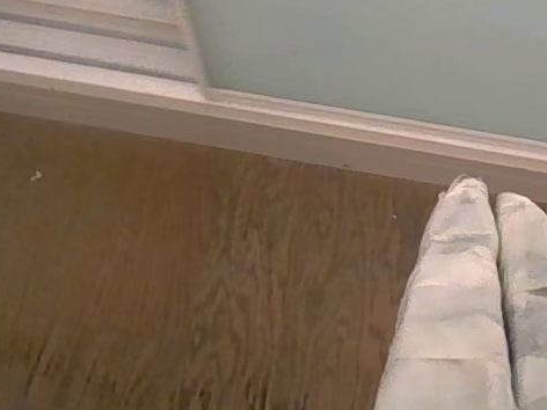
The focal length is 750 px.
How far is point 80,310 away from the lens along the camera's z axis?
2.625 feet

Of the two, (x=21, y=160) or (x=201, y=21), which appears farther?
(x=21, y=160)

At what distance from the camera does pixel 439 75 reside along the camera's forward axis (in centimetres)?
70.2

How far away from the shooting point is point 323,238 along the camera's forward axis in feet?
2.657

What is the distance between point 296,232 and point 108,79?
254 mm

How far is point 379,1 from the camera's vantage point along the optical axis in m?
0.641

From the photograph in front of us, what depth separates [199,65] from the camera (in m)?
0.791

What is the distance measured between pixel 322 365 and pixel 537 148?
12.25 inches

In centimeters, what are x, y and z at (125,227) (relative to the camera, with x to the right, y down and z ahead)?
(-15.0, 2.6, 84.1)

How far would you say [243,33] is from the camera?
72.9cm

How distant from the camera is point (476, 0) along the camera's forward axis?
608 millimetres

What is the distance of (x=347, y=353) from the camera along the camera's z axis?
74.5 centimetres

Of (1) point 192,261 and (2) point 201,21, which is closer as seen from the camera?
(2) point 201,21

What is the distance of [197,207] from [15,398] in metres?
0.258

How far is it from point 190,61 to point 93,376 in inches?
13.50

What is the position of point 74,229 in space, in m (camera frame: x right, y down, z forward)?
(-0.203, 0.028, 0.846)

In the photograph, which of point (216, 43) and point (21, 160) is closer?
point (216, 43)

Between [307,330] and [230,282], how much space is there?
0.098m

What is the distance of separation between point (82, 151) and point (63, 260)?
133 mm

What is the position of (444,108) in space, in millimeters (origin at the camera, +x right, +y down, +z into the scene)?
(173, -97, 744)

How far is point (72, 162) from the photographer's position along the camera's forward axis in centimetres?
88.7
